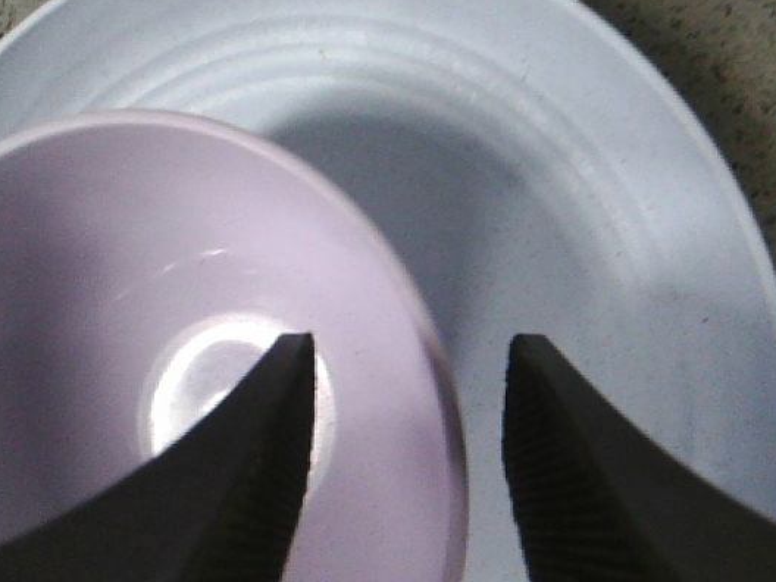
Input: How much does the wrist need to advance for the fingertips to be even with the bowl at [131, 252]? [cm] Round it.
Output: 5 centimeters.
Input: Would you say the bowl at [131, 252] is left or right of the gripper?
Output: Left, judging by the image.
